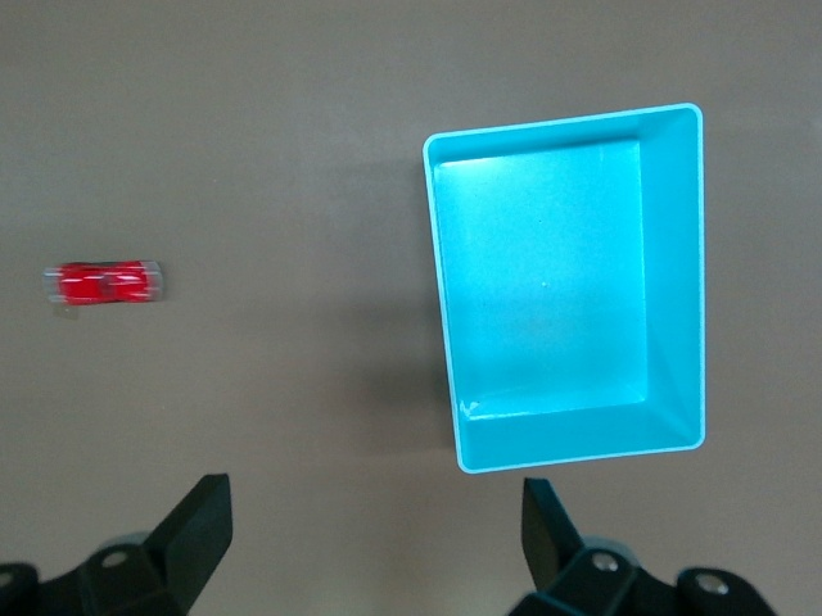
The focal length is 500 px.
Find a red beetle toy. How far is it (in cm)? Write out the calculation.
Location: (123, 281)
Opposite edges: (44, 285), (162, 280)
Span in the image = √((162 - 44)² + (285 - 280)²) = 118 px
Physical span ≈ 13.7 cm
Depth = focal length · physical span / span in the image = 500 · 13.7 / 118 = 58.1 cm
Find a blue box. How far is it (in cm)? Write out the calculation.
Location: (567, 221)
Opposite edges: (441, 303), (703, 274)
Span in the image = √((703 - 441)² + (303 - 274)²) = 264 px
Physical span ≈ 25.6 cm
Depth = focal length · physical span / span in the image = 500 · 25.6 / 264 = 48.5 cm
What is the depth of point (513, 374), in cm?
56.6
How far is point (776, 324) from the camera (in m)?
0.56
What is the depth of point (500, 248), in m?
0.54
